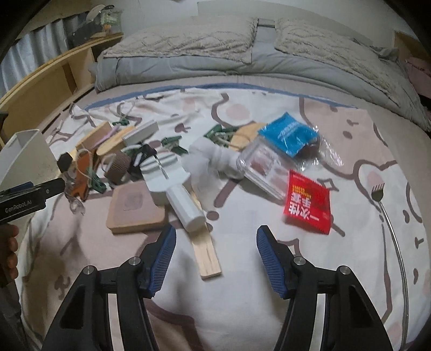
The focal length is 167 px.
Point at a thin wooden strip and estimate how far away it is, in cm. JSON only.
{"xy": [205, 253], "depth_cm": 13.8}
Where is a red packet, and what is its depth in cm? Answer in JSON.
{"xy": [307, 204], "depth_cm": 15.1}
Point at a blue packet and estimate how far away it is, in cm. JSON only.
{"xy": [288, 134], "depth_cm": 19.7}
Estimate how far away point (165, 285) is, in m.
0.12
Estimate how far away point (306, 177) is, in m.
0.18
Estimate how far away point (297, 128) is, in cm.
19.7
